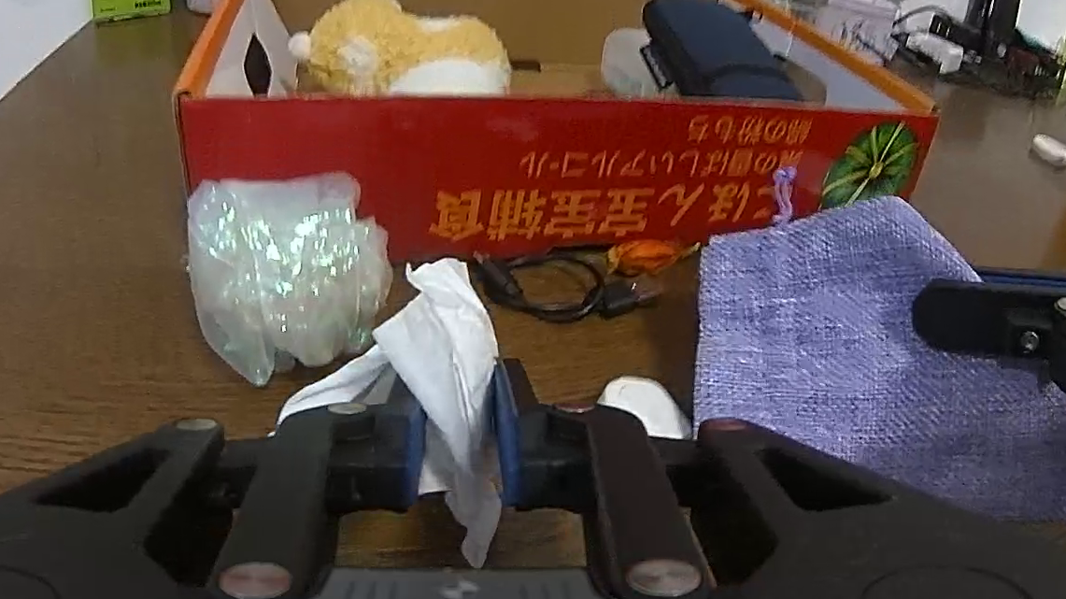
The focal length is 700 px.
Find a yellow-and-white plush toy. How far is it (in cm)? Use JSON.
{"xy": [366, 45], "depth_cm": 33.8}
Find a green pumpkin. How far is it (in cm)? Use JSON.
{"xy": [875, 167], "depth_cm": 28.3}
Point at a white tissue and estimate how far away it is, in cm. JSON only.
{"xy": [439, 340], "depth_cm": 13.2}
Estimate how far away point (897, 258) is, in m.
0.174
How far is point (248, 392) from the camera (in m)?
0.207
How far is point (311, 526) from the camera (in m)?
0.069
